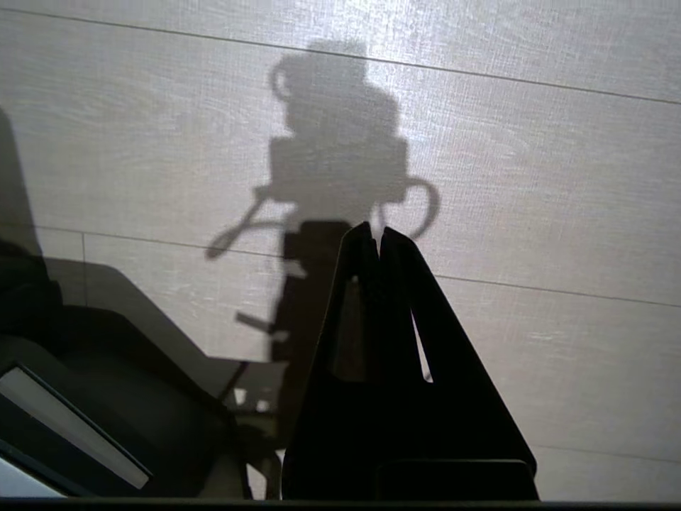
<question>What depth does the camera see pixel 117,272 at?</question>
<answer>It's about 0.474 metres away.</answer>
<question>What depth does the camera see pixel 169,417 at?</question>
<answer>It's about 0.416 metres away.</answer>
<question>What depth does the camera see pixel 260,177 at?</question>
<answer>It's about 0.441 metres away.</answer>
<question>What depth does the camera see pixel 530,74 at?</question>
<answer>It's about 0.409 metres away.</answer>
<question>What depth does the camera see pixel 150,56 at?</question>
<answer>It's about 0.407 metres away.</answer>
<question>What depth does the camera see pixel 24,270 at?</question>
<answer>It's about 0.428 metres away.</answer>
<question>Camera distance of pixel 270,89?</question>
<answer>0.415 metres.</answer>
